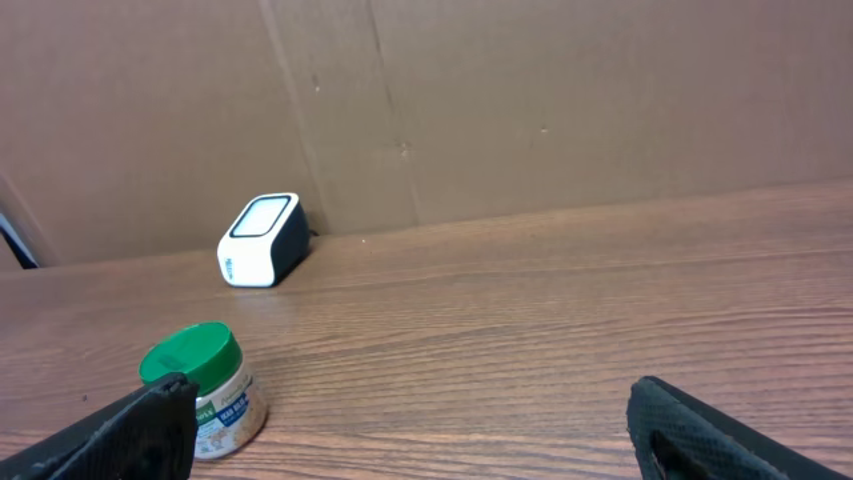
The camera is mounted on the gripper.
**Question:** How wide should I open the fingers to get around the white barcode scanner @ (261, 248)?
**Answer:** Somewhere near 116 mm.

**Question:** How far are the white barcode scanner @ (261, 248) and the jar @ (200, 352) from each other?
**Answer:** Close to 253 mm.

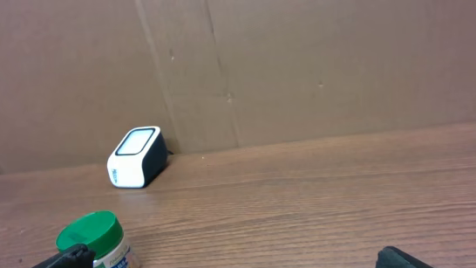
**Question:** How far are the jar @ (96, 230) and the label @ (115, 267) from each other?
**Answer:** Close to 47 mm.

